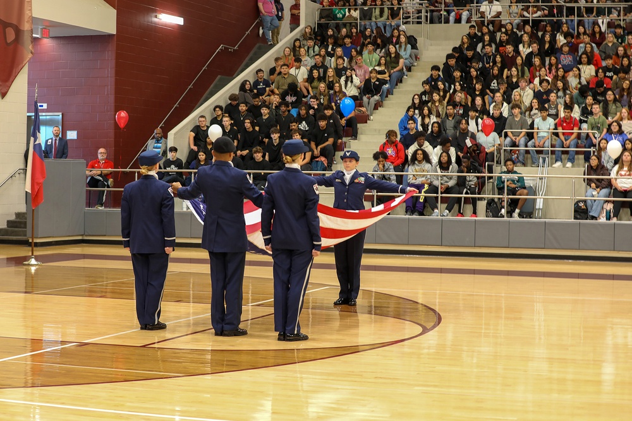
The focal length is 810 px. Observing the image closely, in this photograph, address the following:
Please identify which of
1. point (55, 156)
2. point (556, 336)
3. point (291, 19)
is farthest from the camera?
point (291, 19)

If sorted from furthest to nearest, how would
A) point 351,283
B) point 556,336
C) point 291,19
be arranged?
point 291,19 > point 351,283 > point 556,336

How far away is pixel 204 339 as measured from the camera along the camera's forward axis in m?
7.75

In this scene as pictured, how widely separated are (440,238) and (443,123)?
2.90 meters

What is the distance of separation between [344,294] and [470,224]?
7.16 meters

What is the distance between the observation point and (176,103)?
23047 mm

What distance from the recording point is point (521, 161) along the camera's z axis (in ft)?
56.5

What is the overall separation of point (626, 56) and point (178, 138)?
10.8 meters

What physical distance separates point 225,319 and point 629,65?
14.2 metres

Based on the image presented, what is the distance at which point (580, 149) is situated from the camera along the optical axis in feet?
54.4

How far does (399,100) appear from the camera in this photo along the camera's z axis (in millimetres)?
21047

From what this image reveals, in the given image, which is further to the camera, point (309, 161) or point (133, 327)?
point (309, 161)

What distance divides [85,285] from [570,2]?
676 inches

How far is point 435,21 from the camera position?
24.2 metres

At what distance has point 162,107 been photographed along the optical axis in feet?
73.9

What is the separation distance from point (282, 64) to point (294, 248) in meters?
14.3

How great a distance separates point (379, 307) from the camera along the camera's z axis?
9797mm

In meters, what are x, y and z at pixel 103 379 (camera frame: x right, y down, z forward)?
(-1.57, 1.25, 6.02)

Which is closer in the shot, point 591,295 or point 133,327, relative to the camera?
point 133,327

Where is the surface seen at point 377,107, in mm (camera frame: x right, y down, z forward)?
(1577, -2637, 20844)

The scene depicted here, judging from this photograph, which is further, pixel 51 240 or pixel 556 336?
pixel 51 240

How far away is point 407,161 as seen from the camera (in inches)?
685

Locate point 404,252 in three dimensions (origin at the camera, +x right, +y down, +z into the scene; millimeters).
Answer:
(1809, 863, 16594)
